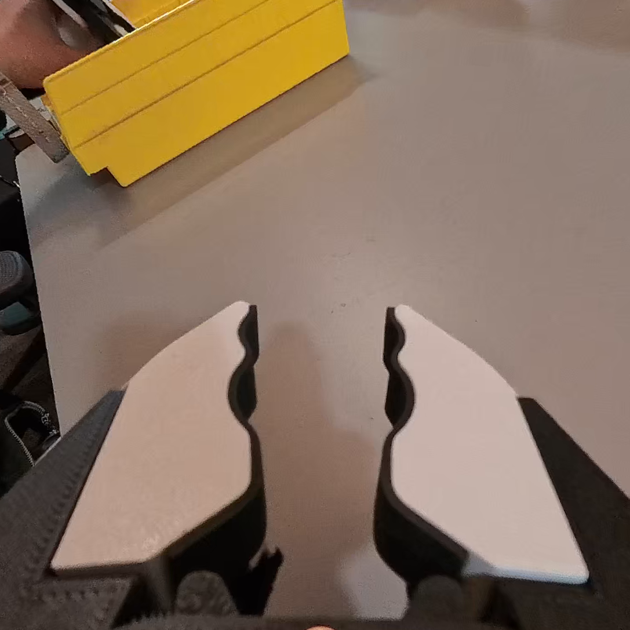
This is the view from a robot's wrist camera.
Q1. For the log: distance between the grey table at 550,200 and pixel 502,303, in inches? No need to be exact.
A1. approx. 3 inches

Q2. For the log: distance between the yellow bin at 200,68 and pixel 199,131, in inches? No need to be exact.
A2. approx. 2 inches

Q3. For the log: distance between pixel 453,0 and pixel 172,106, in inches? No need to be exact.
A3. approx. 12 inches

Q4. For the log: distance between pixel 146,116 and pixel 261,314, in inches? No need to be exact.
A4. approx. 10 inches

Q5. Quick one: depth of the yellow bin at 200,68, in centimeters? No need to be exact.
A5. approx. 42 centimeters

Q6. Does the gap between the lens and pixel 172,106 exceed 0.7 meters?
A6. no

